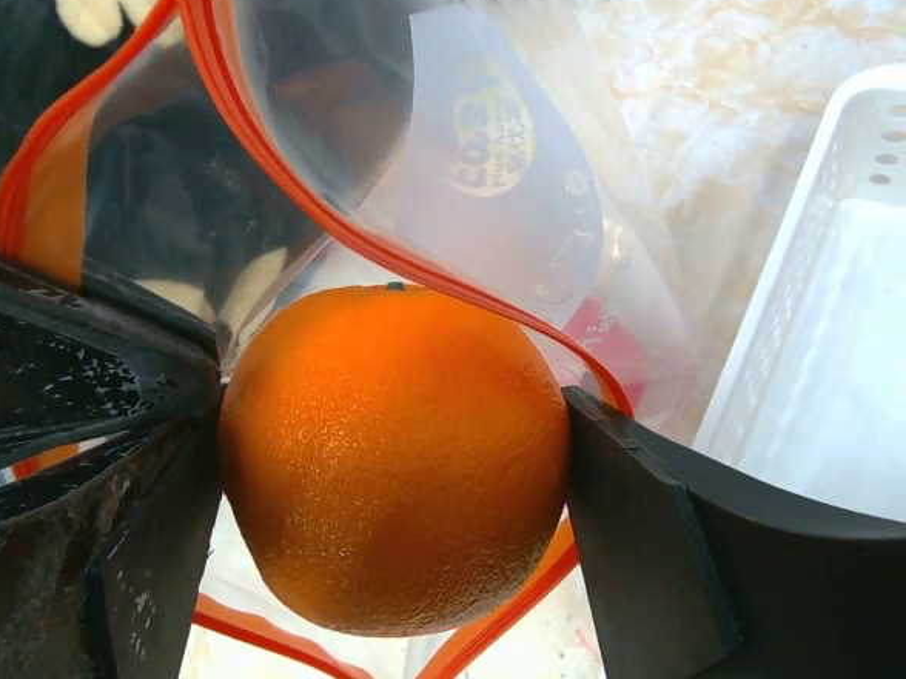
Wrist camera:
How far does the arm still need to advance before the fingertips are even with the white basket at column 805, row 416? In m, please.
0.060
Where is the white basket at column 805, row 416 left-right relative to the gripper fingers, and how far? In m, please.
right by 0.185
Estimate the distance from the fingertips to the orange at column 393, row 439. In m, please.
0.047
